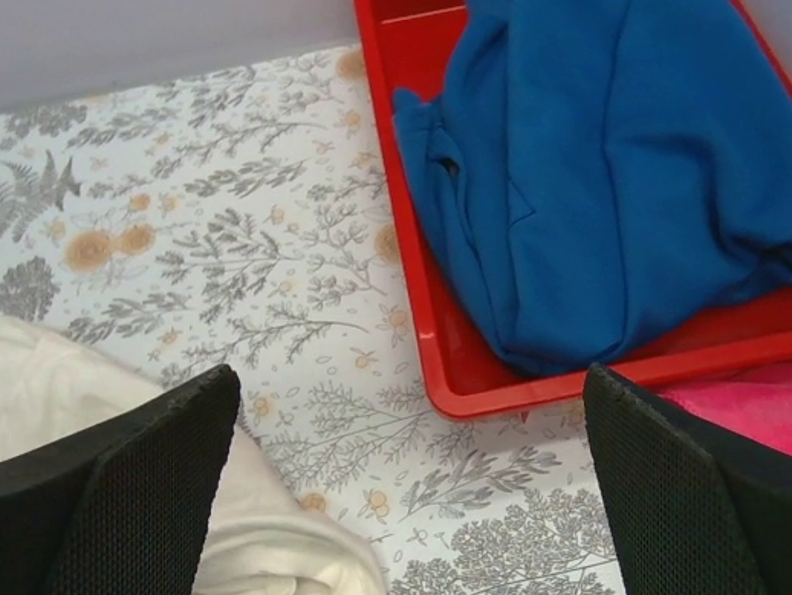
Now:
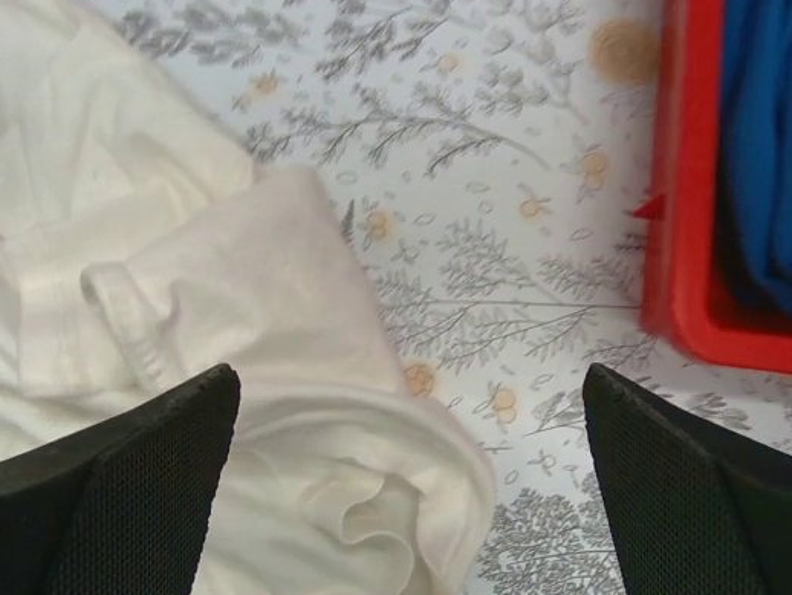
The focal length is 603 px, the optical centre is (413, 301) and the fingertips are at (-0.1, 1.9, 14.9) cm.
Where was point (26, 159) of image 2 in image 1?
[13, 434]
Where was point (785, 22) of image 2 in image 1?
[457, 203]
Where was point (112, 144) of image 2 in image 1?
[69, 407]
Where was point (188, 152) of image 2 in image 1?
[121, 397]
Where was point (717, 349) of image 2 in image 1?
[462, 407]
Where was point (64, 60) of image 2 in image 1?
[31, 364]
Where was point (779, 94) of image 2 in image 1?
[471, 245]
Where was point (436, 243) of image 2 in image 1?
[304, 406]
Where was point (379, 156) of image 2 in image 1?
[253, 360]
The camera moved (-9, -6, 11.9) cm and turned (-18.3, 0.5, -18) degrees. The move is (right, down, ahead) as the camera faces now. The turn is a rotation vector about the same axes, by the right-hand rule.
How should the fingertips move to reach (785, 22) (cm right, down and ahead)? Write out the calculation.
Match in image 1: (457, 203)
Lens distortion: small
Corrected for the turn = (457, 203) rotated by (18.3, -0.5, 18) degrees = (520, 11)
Disparity in x = 520 - 785 = -265 px
Pixels from centre = 520 - 413 = 107 px
Depth = (focal length × move right - pixels from centre × move ahead) / disparity = (603 × (-9) - 107 × 11.9) / (-265) = (-5427 - 1273.3) / (-265) = -6700.3 / (-265) = 25.3 cm
Right of the camera ≈ 15.8 cm
Down from the camera ≈ -11.9 cm
From the fingertips = (right, down, depth) - fingertips = (15.8, -11.9, 25.3) - (-0.1, 1.9, 14.9) = (15.9, -13.8, 10.4) cm
If I closed now, would that point be between the fingertips? no
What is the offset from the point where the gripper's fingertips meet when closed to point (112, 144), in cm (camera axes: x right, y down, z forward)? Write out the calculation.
Match in image 1: (69, 407)
Lens distortion: small
Corrected for the turn = (69, 407) rotated by (18.3, -0.5, 18) degrees = (68, 100)
Disparity in x = 68 - 112 = -44 px
Pixels from centre = 68 - 413 = -345 px
Depth = (focal length × move right - pixels from centre × move ahead) / disparity = (603 × (-9) - (-345) × 11.9) / (-44) = (-5427 - (-4105.5)) / (-44) = -1321.5 / (-44) = 30.0 cm
Right of the camera ≈ -15.1 cm
Down from the camera ≈ -7.9 cm
From the fingertips = (right, down, depth) - fingertips = (-15.1, -7.9, 30.0) - (-0.1, 1.9, 14.9) = (-15.0, -9.8, 15.1) cm
If I closed now, would that point be between the fingertips? no
